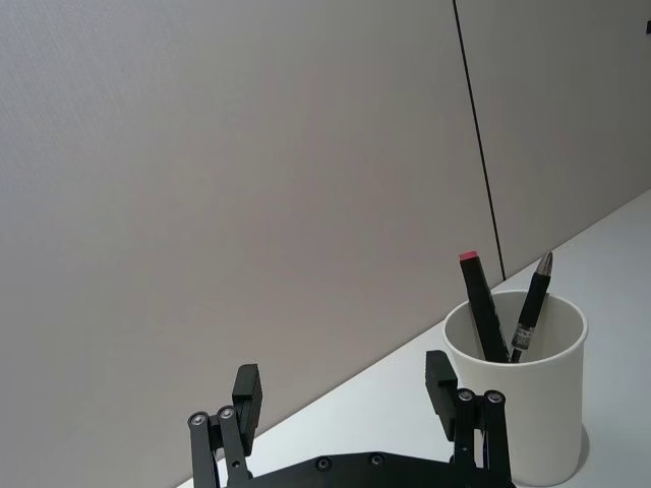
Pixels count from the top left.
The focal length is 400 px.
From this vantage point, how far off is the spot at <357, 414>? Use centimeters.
I'd estimate 37.7 cm.
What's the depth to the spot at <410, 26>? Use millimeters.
It's roughly 404 mm from the lens.
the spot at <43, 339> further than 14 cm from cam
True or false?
True.
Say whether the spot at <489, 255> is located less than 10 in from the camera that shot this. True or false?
False.
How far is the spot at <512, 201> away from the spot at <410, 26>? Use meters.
Close to 0.250 m.
